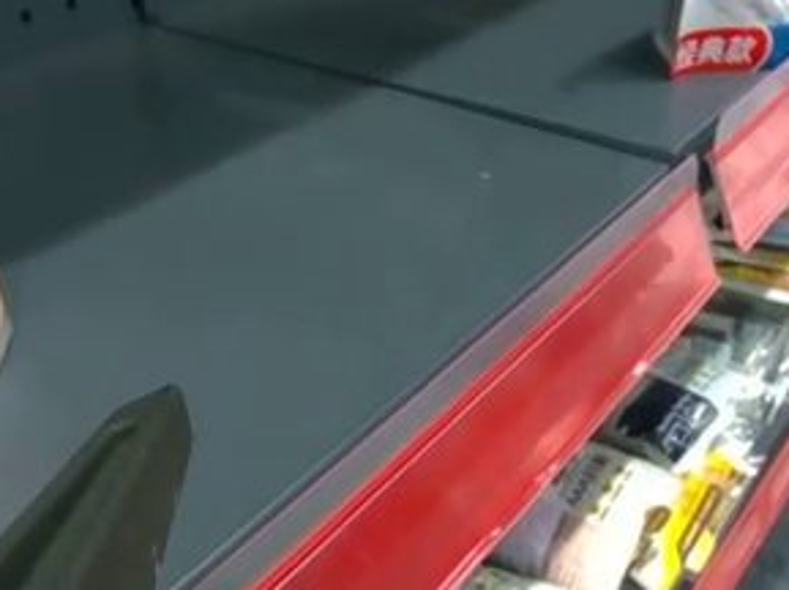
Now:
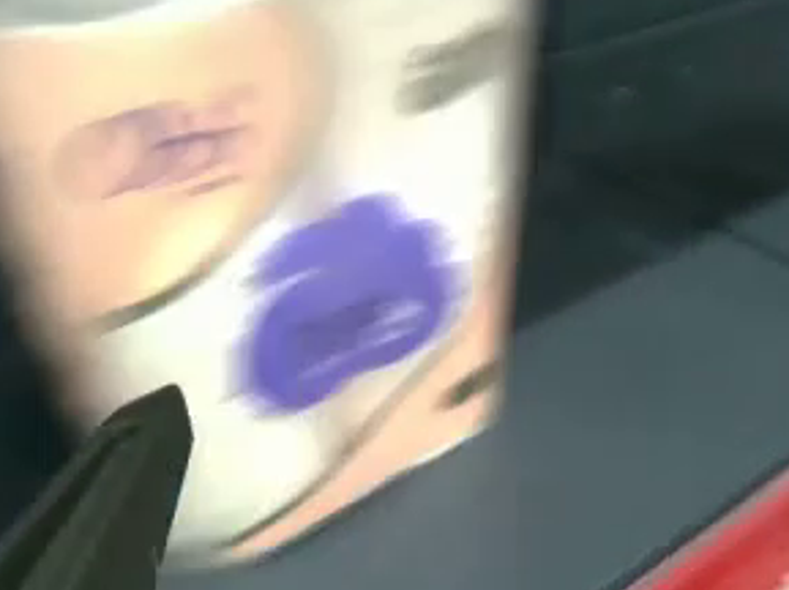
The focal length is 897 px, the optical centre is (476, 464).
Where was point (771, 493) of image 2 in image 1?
[458, 386]
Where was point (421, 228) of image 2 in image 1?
out of view
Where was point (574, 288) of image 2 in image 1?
[174, 171]
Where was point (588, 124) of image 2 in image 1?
[210, 0]
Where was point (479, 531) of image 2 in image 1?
out of view
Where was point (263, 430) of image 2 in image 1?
out of view
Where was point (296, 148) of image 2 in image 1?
out of view
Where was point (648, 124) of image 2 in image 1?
out of view
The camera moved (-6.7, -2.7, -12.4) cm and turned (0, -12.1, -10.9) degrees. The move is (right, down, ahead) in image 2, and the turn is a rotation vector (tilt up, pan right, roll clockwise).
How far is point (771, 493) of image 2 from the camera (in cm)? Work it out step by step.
In image 1: (458, 386)
Lens distortion: small
Corrected for the turn = (458, 386) rotated by (0, 12.1, 10.9) degrees = (664, 401)
Shift in x = 664 - 771 = -107 px
Pixels from centre = 664 - 476 = 188 px
Depth = (focal length * move right - pixels from centre * move ahead) / shift = (897 * (-6.7) - 188 * (-12.4)) / (-107) = (-6009.9 - (-2331.2)) / (-107) = -3678.7 / (-107) = 34.4 cm
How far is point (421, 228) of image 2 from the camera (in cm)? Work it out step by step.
In image 1: out of view, so can't triangulate
Depth by eye ≈ 28.6 cm
